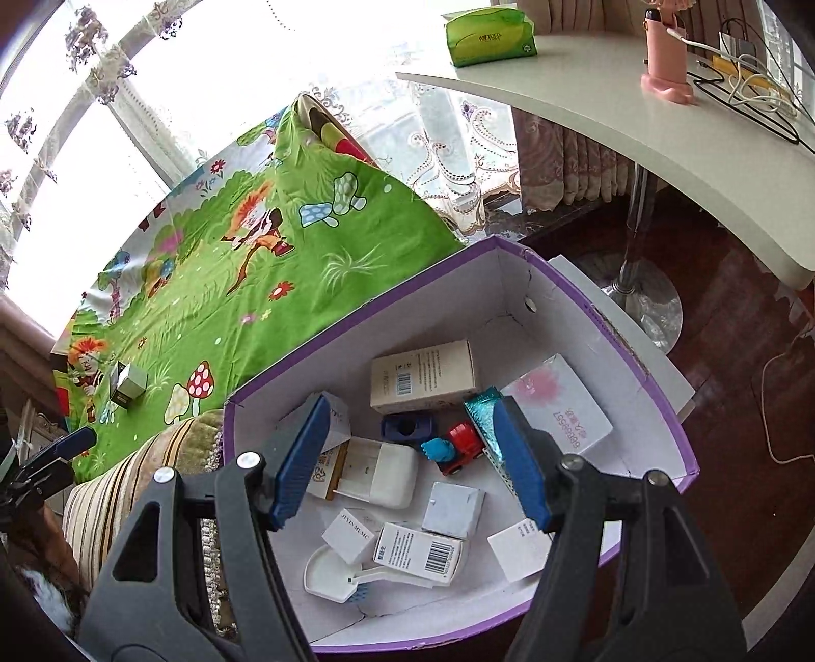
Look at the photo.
Question: Which way, left or right, should you tell someone standing in front of the camera and facing it to turn so the pink-printed carton located at (566, 402) is straight ahead?
Answer: Left.

Question: Moving the pink-printed carton located at (566, 402) the greatest distance sideways to touch a side border, which border, left or right, would it touch?
Answer: Left.

